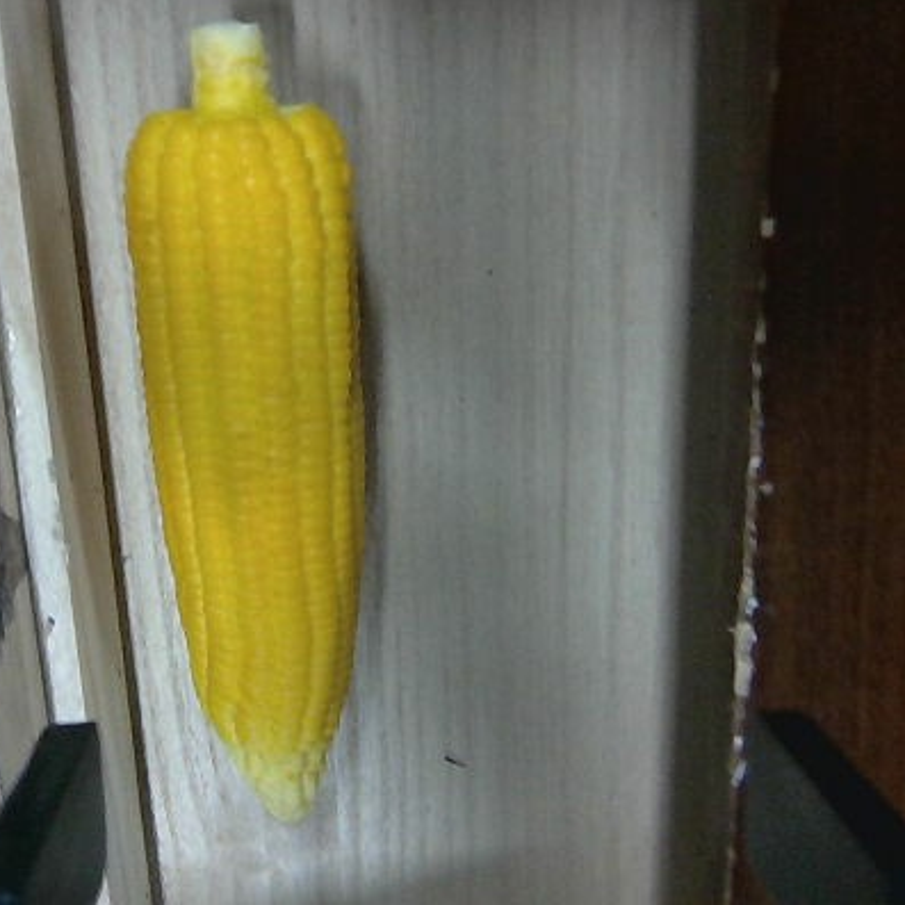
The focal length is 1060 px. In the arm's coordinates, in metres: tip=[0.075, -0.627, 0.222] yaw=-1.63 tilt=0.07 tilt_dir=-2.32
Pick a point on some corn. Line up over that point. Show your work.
Corn: pixel (240, 222)
Spot straight below the gripper: (370, 555)
Error right in the image ≈ -0.026 m
Error up in the image ≈ 0.078 m
Image right, in the arm's axes = (cos(yaw), sin(yaw)) = (cos(-1.63), sin(-1.63)) = (-0.059, -0.998)
Image up, in the arm's axes = (-sin(yaw), cos(yaw)) = (0.998, -0.059)
Move = error right * image right + error up * image up = -0.026 * (-0.059, -0.998) + 0.078 * (0.998, -0.059) = (0.079, 0.021) m
Goal = tip + move = (0.075, -0.627) + (0.079, 0.021) = (0.154, -0.606) m
Length of the move = sqrt(0.079^2 + 0.021^2) = 0.082 m
Lined up before moving (within 0.02 m)? 0.082 >= 0.02, so no
